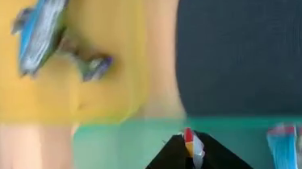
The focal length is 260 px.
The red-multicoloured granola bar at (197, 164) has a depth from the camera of 8.4cm.
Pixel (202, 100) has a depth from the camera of 26.8cm.
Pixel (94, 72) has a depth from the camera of 27.7cm.
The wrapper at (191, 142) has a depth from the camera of 9.4cm.
